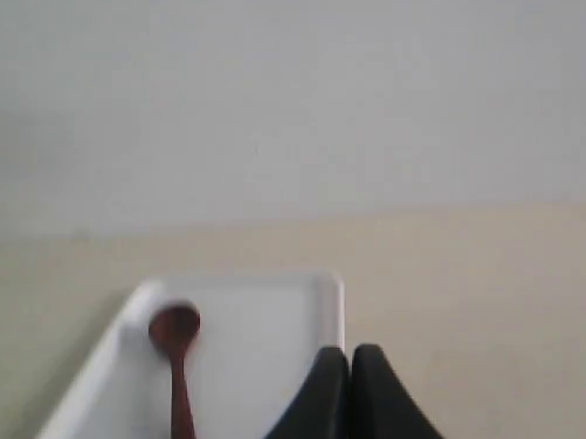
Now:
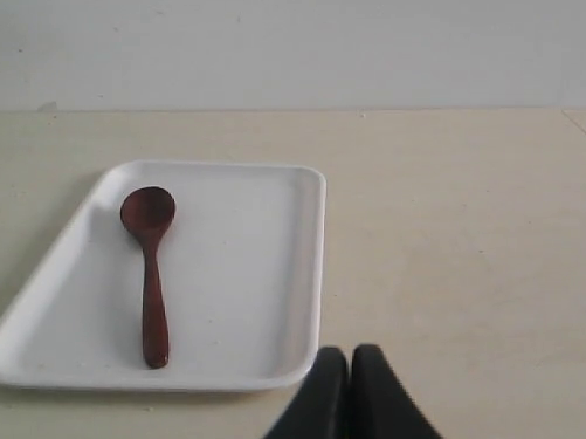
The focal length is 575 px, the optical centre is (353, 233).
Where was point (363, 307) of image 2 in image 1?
hidden
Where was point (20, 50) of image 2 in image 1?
[56, 184]
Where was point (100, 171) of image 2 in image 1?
[127, 289]
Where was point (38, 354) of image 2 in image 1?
out of view
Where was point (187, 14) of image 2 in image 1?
[208, 142]
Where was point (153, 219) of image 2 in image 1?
[180, 331]
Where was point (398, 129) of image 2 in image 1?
[407, 229]
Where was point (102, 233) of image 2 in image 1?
[131, 348]
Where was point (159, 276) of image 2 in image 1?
[186, 386]
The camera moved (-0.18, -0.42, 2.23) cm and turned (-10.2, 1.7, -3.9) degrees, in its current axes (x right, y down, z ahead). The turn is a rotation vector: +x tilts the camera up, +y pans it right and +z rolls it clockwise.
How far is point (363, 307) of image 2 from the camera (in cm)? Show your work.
Same point in image 1: hidden, so can't triangulate
Depth ≈ 39.8 cm
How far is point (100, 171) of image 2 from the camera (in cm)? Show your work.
Same point in image 1: (127, 289)
Lens distortion: small
With the camera's turn undone = (127, 289) rotated by (10.2, -1.7, 3.9) degrees = (107, 170)
Shift in x = 107 - 100 = 7 px, too small to triangulate
Depth ≈ 53.0 cm
